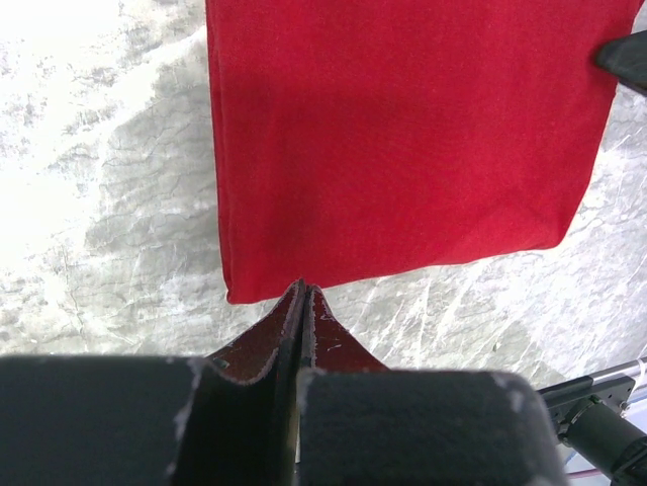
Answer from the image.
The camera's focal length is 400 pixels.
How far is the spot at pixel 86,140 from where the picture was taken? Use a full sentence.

Seen from the camera, the spot at pixel 86,140 lies at a depth of 17.1 centimeters.

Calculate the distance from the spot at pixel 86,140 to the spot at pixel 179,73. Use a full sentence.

Between the spot at pixel 86,140 and the spot at pixel 179,73, the distance is 5.0 centimeters.

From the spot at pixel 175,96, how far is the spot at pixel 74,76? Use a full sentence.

The spot at pixel 175,96 and the spot at pixel 74,76 are 3.9 centimeters apart.

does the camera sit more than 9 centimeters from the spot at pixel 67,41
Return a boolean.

true

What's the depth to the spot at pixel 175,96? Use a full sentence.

Judging by eye, the spot at pixel 175,96 is 17.8 centimeters from the camera.

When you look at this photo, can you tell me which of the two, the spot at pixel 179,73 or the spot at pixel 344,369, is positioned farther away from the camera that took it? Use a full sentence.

Between the spot at pixel 179,73 and the spot at pixel 344,369, the more distant from the lens is the spot at pixel 179,73.

